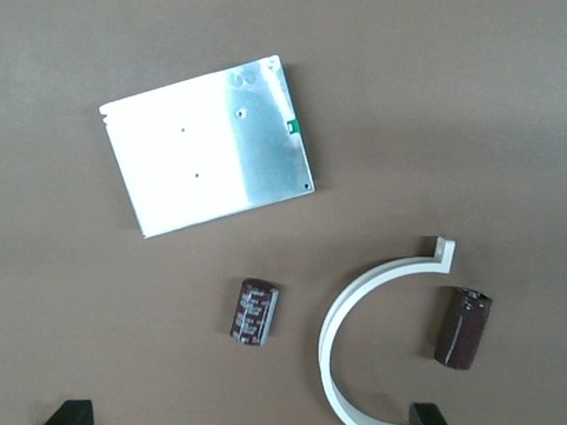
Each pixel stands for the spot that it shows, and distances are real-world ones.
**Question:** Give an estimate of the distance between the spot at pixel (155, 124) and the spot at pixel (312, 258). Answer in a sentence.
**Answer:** The direct distance between the spot at pixel (155, 124) and the spot at pixel (312, 258) works out to 162 mm.

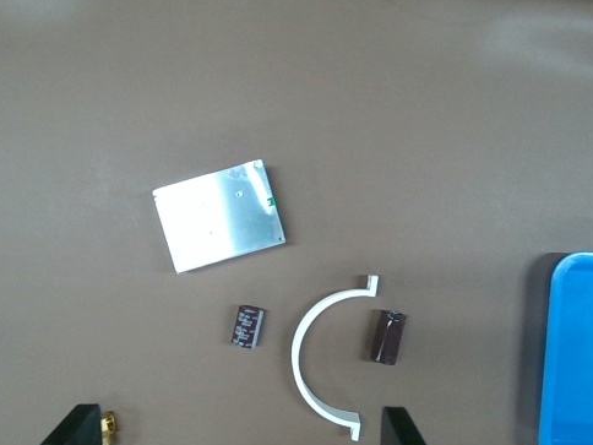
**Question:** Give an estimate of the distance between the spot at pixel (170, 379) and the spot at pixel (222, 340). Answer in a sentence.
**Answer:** The direct distance between the spot at pixel (170, 379) and the spot at pixel (222, 340) works out to 80 mm.

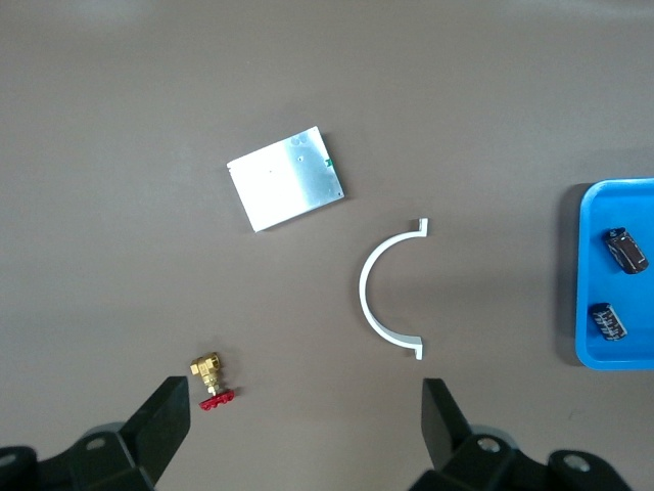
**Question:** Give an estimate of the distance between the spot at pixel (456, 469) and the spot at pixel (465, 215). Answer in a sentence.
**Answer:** The direct distance between the spot at pixel (456, 469) and the spot at pixel (465, 215) works out to 503 mm.

